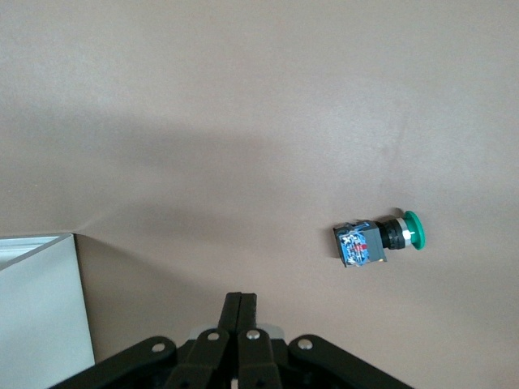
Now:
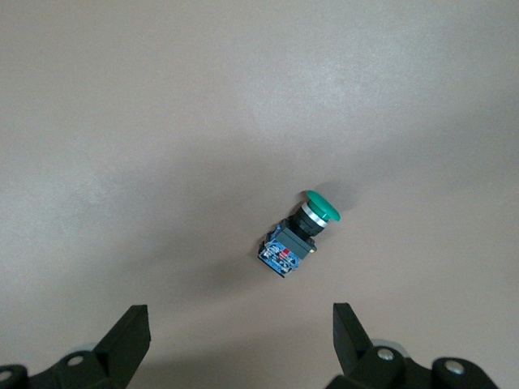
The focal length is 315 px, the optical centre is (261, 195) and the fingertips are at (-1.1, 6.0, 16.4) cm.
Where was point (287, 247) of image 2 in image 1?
[366, 244]
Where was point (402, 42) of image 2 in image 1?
out of view
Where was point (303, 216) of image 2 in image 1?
[397, 228]
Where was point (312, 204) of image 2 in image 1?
[411, 223]
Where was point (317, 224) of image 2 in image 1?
[403, 241]
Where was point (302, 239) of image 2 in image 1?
[382, 245]
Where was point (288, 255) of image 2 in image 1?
[362, 251]
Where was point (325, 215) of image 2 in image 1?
[417, 237]
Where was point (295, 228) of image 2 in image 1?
[383, 233]
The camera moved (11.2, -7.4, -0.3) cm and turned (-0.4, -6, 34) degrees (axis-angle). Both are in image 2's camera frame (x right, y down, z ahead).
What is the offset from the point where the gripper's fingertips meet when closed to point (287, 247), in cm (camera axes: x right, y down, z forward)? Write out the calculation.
Same point in image 1: (366, 244)
Lens distortion: small
With the camera's turn undone = (366, 244) rotated by (0.4, 6, -34) degrees = (412, 164)
Shift in x = 412 - 287 = 125 px
Pixels from centre = 412 - 261 = 151 px
Depth = (focal length · move right - pixels from centre · move ahead) / shift = (315 · 11.2 - 151 · (-0.3)) / 125 = (3528 - (-45.3)) / 125 = 3573.3 / 125 = 28.6 cm
Right of the camera = (x - centre x) · depth / focal length = (287 - 261) · 28.6 / 315 = 2.4 cm
Down from the camera = (y - centre y) · depth / focal length = (247 - 195) · 28.6 / 315 = 4.7 cm
From the fingertips = (right, down, depth) - fingertips = (2.4, 4.7, 28.6) - (-1.1, 6.0, 16.4) = (3.5, -1.3, 12.2) cm
Is that point where the fingertips would close? no
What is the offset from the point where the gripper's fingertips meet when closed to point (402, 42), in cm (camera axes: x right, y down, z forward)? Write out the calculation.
Same point in image 1: out of view, so can't triangulate
Depth ≈ 26.8 cm
Right of the camera ≈ 12.2 cm
Down from the camera ≈ -13.2 cm
From the fingertips = (right, down, depth) - fingertips = (12.2, -13.2, 26.8) - (-1.1, 6.0, 16.4) = (13.3, -19.2, 10.4) cm
Is that point where the fingertips would close? no
